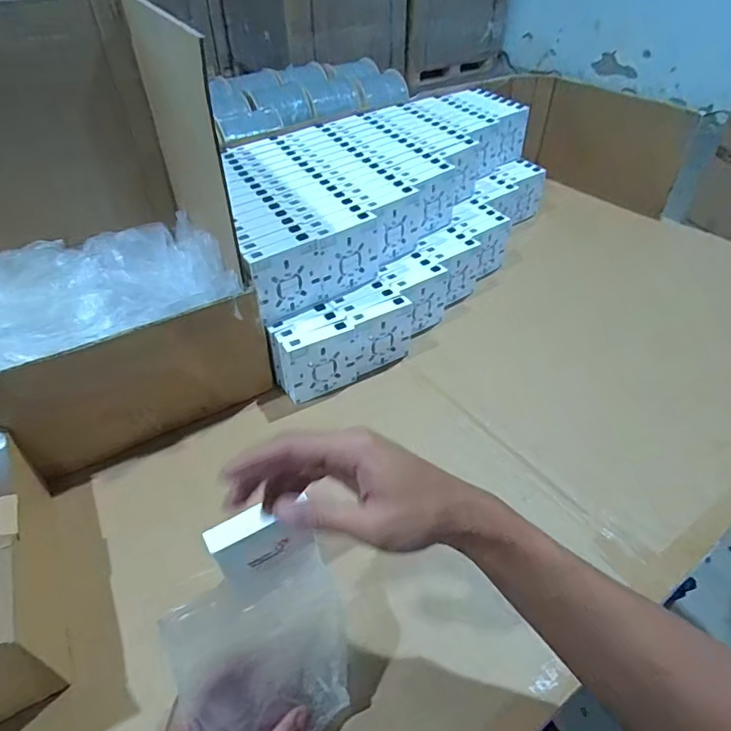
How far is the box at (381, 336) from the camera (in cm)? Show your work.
Edge pixels: (403, 296), (358, 378)
Real span ≈ 11.8 cm
Span in pixels = √((403 − 358)² + (378 − 296)²) = 94 px
Focal length ≈ 500 px
Distance = focal length × real span / span in pixels = 500 × 11.8 / 94 = 62.8 cm
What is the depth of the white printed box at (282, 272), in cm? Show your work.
Edge pixels: (274, 232), (273, 323)
Real span ≈ 10.6 cm
Span in pixels = √((274 − 273)² + (323 − 232)²) = 91 px
Distance = focal length × real span / span in pixels = 500 × 10.6 / 91 = 58.2 cm
